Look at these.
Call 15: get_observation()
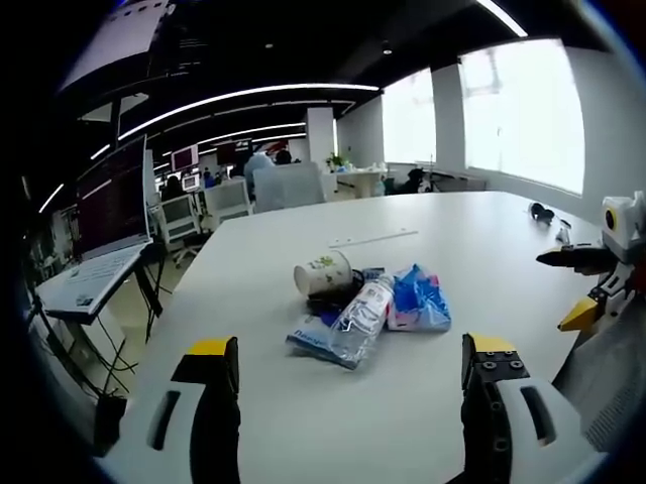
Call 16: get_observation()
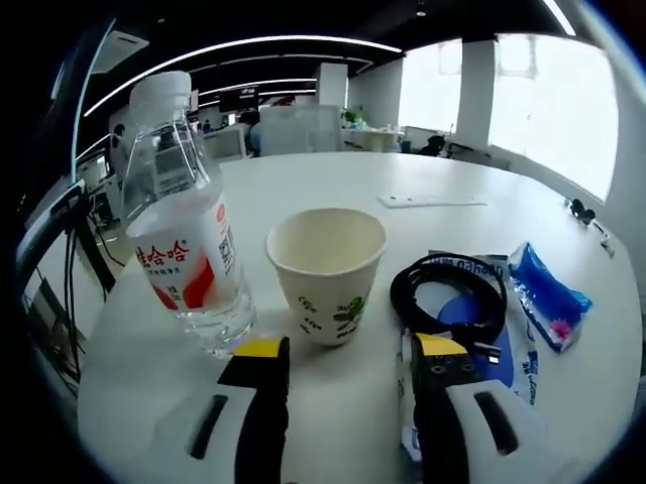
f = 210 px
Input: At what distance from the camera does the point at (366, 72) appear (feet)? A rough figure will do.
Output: Roughly 14 feet.
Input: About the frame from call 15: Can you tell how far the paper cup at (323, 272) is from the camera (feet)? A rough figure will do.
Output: That's 1 foot.
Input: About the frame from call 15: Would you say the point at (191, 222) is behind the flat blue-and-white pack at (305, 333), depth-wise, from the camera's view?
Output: yes
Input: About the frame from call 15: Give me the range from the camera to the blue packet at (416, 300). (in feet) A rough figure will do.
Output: Depth: 1 foot.
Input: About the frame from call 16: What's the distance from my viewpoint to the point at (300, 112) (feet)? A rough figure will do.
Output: Maybe 3 feet.
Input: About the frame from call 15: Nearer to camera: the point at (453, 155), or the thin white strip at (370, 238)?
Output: The thin white strip at (370, 238) is closer to the camera.
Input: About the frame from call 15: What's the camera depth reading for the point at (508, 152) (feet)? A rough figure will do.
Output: Its depth is about 6 feet.
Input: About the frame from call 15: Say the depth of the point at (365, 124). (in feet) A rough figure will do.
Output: About 16 feet.
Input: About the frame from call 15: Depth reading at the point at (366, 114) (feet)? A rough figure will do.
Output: Its depth is about 15 feet.
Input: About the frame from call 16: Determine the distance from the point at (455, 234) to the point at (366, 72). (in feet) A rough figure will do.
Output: Somewhere around 20 feet.
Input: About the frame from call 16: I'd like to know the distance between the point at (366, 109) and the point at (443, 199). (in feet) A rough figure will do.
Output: Looks like 19 feet.
